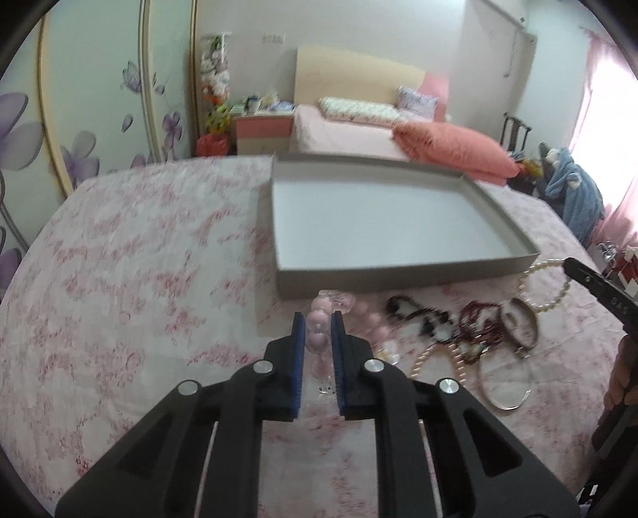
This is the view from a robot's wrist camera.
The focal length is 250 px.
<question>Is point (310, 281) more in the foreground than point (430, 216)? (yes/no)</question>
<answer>Yes.</answer>
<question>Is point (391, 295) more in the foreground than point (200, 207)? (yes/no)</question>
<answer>Yes.</answer>
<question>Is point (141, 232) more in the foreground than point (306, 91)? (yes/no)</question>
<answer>Yes.</answer>
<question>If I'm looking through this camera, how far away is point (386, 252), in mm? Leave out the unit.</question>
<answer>235</answer>
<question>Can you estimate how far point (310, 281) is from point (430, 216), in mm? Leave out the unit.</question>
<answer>205</answer>
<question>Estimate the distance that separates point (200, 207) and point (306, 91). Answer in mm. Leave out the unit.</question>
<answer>1978</answer>
